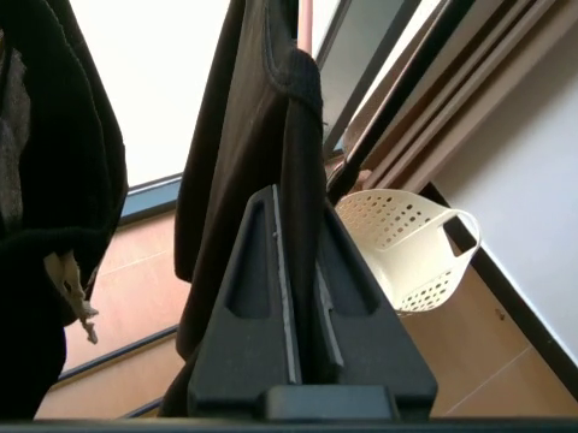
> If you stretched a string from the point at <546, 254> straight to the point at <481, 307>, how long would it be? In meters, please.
approximately 0.30 m
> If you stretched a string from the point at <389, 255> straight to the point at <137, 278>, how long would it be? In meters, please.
approximately 0.86 m
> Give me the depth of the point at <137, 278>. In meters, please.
approximately 1.22 m
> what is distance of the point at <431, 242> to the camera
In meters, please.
approximately 1.26 m
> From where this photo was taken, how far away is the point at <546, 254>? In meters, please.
approximately 1.33 m
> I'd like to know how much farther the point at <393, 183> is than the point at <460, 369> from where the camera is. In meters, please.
approximately 0.21 m
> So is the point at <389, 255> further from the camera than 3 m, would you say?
no
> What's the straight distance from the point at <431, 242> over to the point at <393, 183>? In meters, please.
approximately 0.36 m
